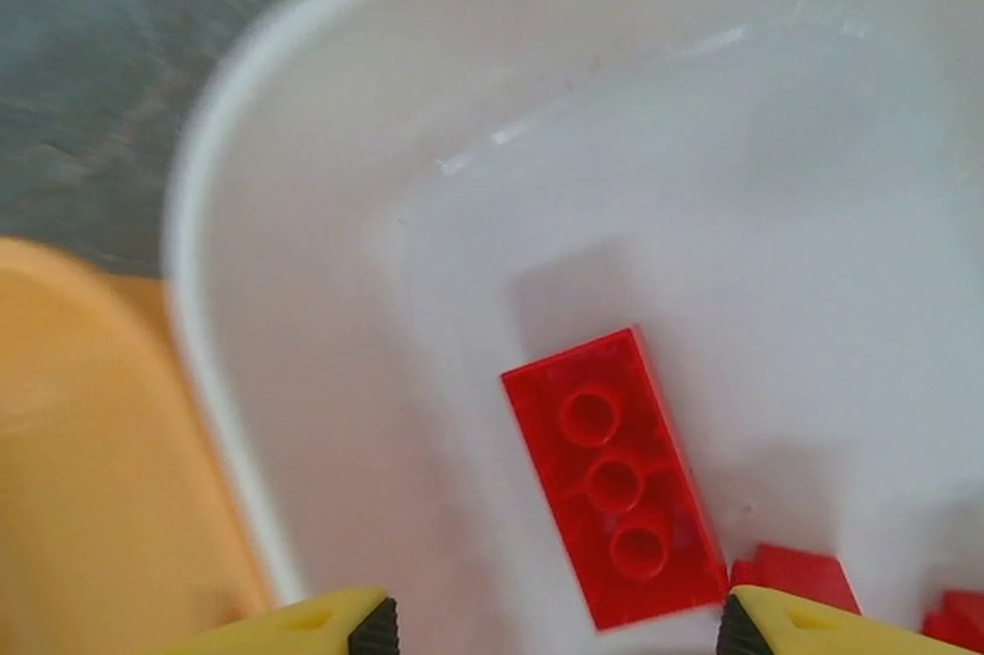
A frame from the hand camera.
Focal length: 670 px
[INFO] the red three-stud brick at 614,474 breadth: 3.2 cm
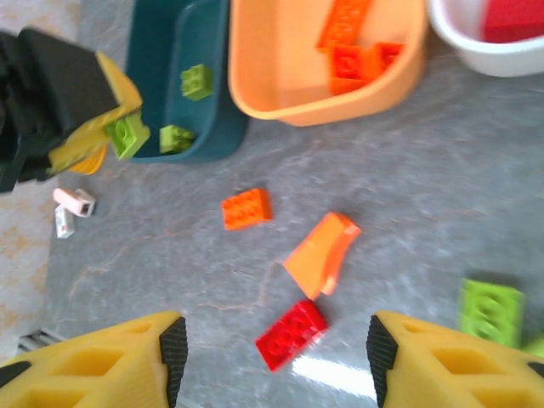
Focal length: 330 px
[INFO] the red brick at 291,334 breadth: 3.2 cm
